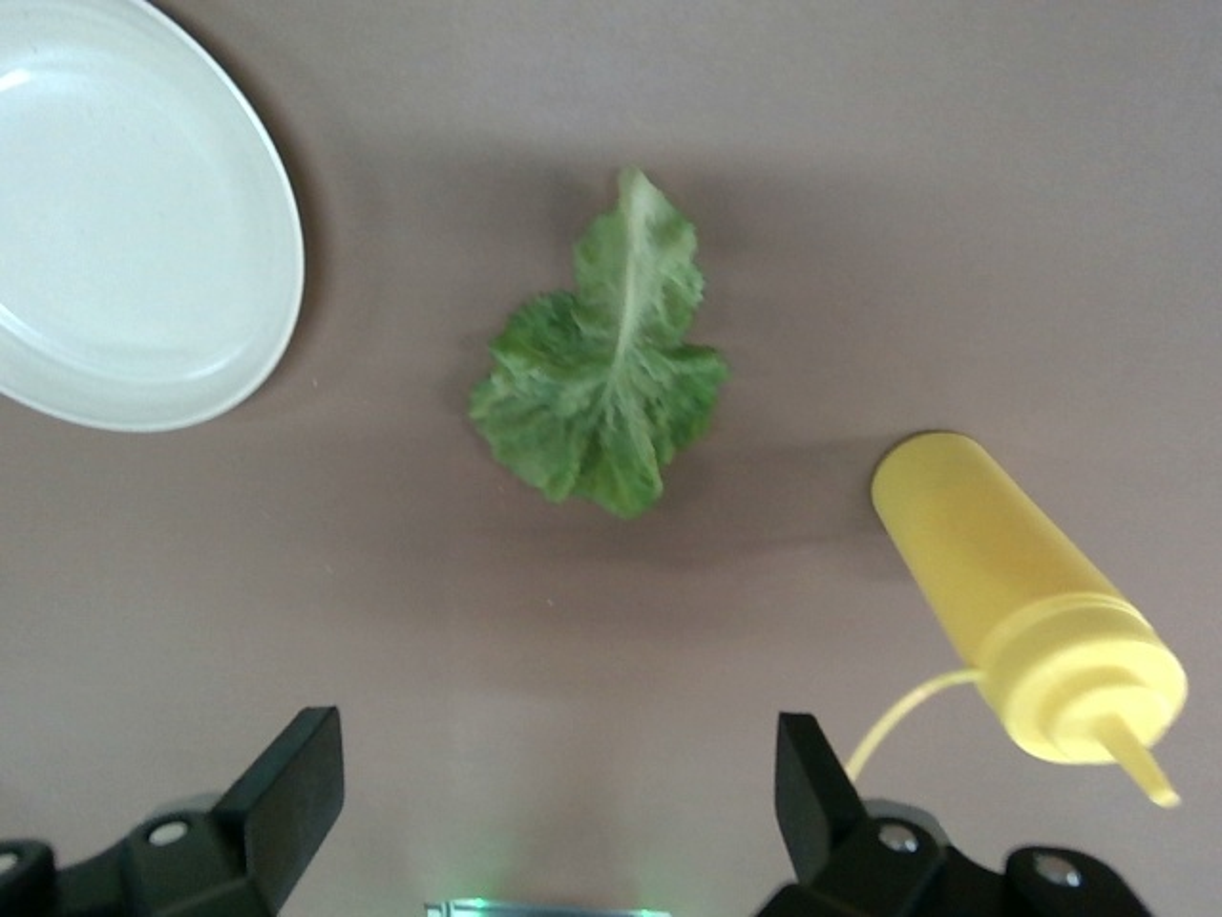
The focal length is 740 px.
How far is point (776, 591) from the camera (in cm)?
44.3
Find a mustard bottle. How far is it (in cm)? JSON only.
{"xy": [1022, 593], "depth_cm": 27.9}
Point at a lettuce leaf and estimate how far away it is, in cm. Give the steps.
Location: (604, 365)
Edges: (528, 482), (696, 258)
Size in pixels = √((696 − 528)² + (482 − 258)²) = 280 px
Physical size ≈ 14.3 cm
Distance from the camera = focal length × physical size ÷ size in pixels = 740 × 14.3 ÷ 280 = 37.8 cm
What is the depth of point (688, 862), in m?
0.563
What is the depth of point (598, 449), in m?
0.383
